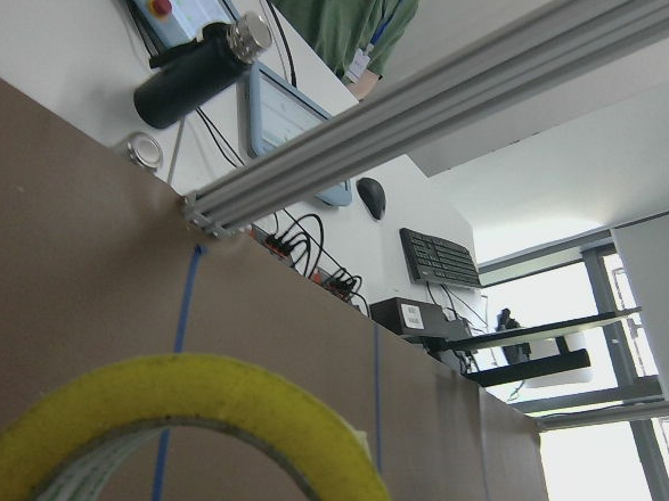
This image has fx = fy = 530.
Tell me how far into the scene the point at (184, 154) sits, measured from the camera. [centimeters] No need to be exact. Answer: 82 centimeters.
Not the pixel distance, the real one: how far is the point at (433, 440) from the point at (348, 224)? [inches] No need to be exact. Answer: 19 inches.
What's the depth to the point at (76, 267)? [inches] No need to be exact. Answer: 20 inches.
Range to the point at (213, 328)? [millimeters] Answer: 627 millimeters.
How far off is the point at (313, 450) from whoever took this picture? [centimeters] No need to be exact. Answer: 12 centimeters.
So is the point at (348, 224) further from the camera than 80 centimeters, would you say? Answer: Yes.
